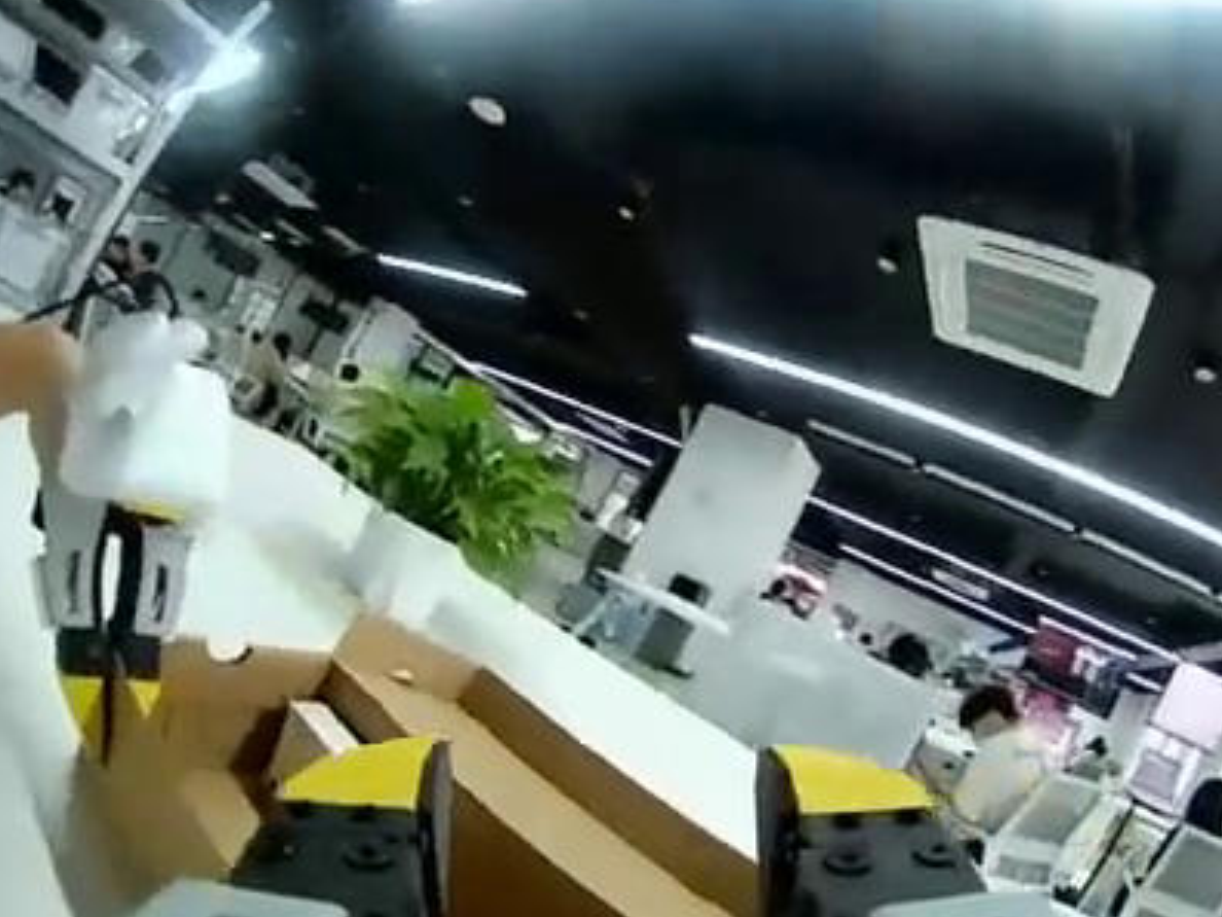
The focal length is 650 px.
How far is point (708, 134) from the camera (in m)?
2.549
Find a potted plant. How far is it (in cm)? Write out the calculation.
Location: (473, 492)
Edge pixels: (379, 502), (566, 483)
Size in the image = √((566 − 379)² + (502 − 483)²) = 188 px
Physical size ≈ 25.1 cm
Distance from the camera = focal length × physical size / size in the image = 650 × 25.1 / 188 = 86.8 cm
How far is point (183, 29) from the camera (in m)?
1.554
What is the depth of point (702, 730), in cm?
106.3
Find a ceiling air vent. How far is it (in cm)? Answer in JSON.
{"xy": [1035, 307], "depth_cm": 208.0}
